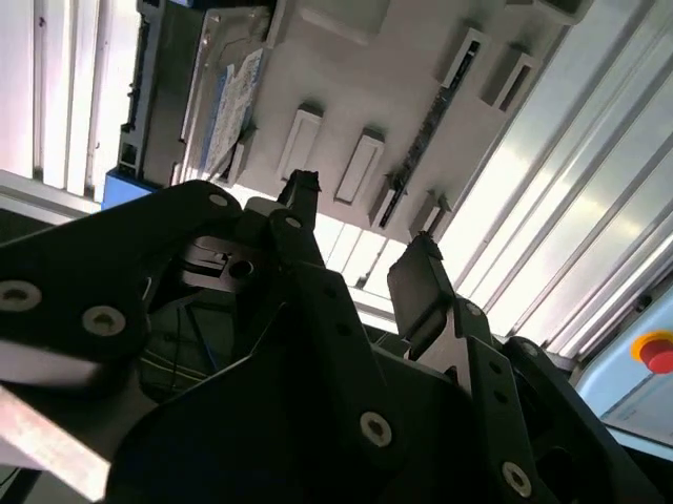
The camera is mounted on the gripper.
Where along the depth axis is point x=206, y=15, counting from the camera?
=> 0.132 metres.
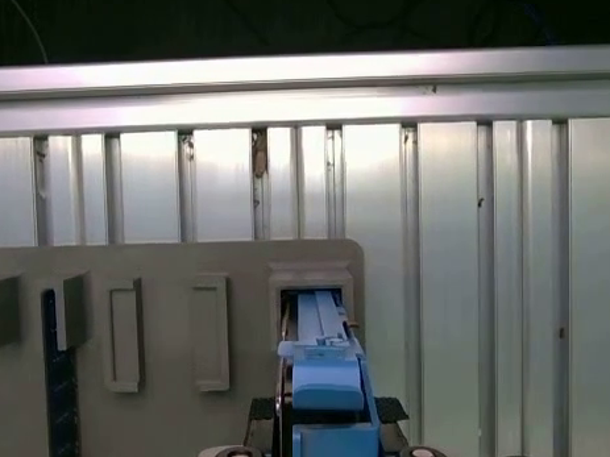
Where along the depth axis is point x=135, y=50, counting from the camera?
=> 1.091 metres.
